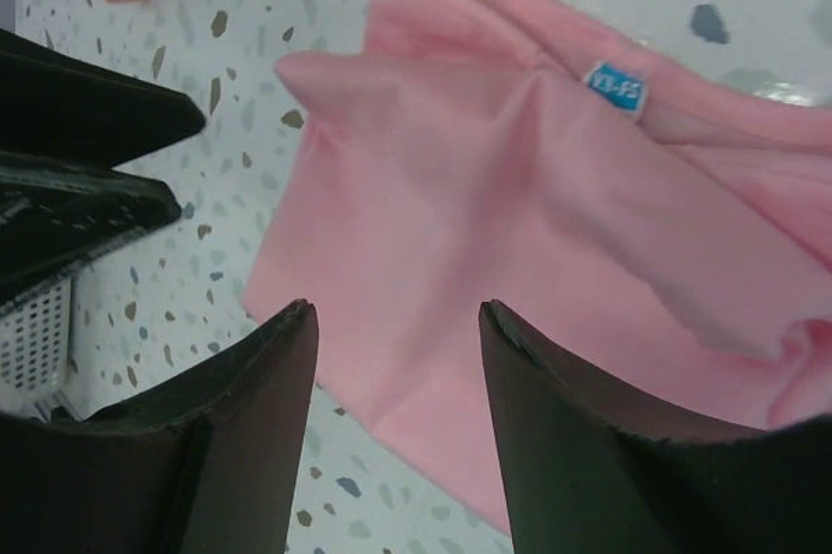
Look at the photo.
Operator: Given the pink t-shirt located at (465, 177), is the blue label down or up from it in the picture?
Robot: up
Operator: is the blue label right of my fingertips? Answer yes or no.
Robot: Yes.
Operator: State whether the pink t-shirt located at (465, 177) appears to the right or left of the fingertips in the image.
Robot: right
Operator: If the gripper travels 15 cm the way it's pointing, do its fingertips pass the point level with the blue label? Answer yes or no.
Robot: Yes.
